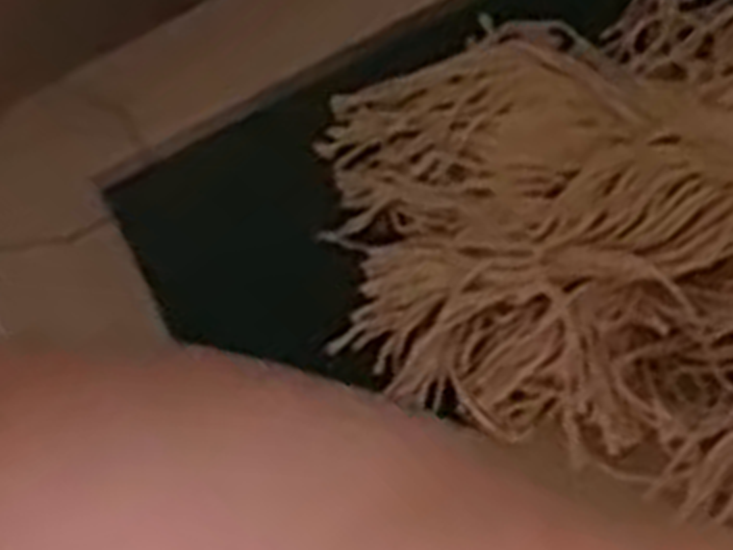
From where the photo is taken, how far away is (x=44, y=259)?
57.9cm

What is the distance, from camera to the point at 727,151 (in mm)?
485

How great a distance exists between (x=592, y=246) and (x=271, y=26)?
152 mm

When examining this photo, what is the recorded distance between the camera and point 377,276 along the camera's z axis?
1.744 feet

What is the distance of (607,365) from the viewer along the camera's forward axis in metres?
0.495

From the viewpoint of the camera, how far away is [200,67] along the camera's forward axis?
0.575 meters

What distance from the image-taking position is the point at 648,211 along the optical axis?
1.579 ft

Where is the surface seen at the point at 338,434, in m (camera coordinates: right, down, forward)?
(-0.005, 0.033, 0.342)

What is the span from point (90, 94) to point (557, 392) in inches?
8.06

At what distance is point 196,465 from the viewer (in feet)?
1.139

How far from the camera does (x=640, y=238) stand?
0.483 metres

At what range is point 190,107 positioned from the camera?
57.2cm

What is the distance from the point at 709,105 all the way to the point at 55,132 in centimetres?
23.1

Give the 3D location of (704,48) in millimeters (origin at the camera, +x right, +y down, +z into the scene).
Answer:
(113, -76, 530)

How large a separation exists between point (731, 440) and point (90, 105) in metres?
0.254

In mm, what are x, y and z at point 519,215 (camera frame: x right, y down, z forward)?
(47, -18, 501)
